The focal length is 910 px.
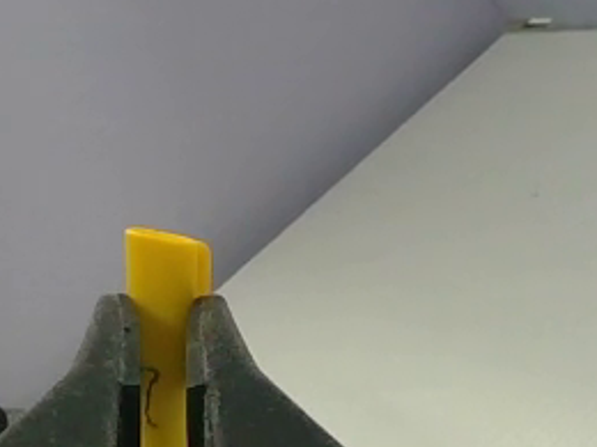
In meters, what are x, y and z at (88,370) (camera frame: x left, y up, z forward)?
(0.025, -0.018, 0.106)

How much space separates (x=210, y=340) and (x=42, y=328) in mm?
712

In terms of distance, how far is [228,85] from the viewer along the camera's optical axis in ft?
2.78

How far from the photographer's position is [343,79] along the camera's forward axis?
0.91 m

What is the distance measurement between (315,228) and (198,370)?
726 mm

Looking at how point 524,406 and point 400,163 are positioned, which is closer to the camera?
point 524,406

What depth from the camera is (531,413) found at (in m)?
0.52

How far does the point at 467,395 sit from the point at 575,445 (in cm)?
8.3

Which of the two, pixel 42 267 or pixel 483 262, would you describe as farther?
pixel 42 267

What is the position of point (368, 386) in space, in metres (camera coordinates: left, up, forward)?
(-0.045, -0.108, 0.610)

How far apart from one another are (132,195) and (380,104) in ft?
0.92

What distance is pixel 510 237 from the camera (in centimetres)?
66.5

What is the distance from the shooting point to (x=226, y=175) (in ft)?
2.82

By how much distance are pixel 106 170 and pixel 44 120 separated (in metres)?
0.07

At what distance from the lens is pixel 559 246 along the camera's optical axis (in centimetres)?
62.7

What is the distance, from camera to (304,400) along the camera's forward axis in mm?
632

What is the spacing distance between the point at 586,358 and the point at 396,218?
0.27 metres

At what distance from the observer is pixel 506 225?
2.230 ft

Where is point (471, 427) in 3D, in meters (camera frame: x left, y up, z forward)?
(-0.097, -0.116, 0.530)

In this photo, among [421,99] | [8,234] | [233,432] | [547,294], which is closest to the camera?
[233,432]

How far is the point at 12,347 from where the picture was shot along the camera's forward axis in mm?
781

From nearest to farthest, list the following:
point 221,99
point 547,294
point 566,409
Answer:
1. point 566,409
2. point 547,294
3. point 221,99

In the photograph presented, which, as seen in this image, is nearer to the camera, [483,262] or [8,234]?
[483,262]
